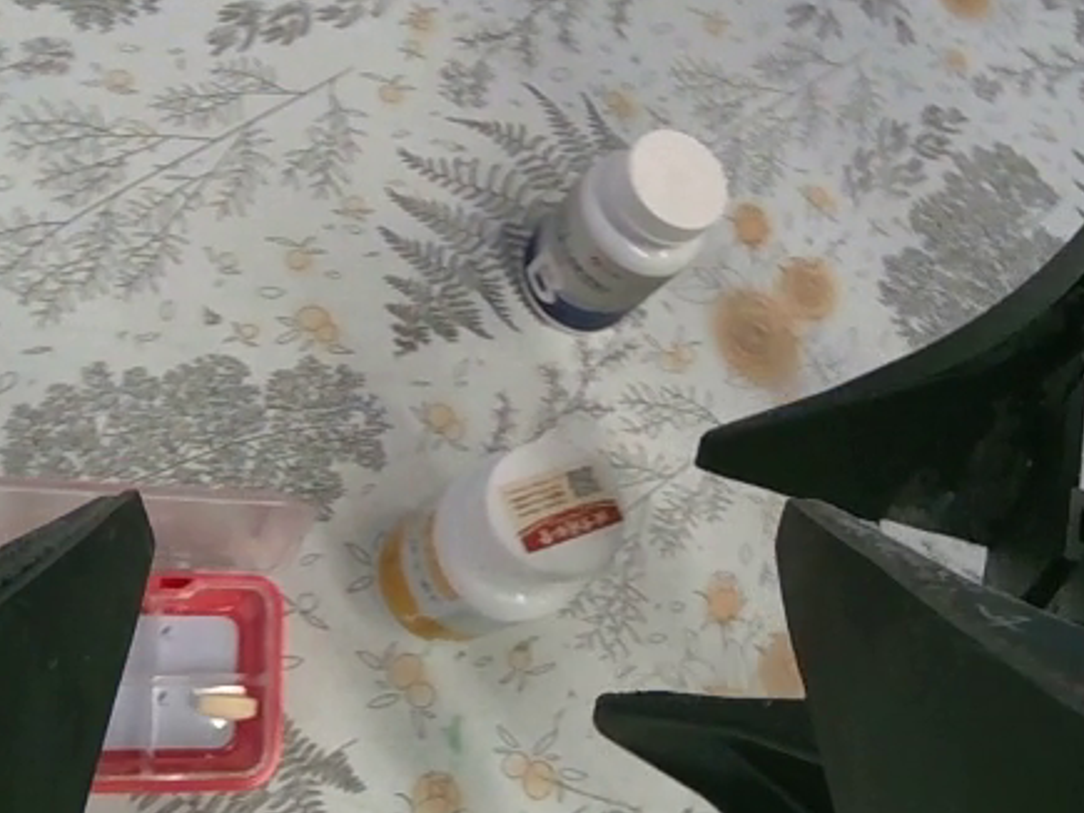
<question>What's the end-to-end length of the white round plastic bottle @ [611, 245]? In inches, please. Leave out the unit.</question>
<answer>3.7</answer>
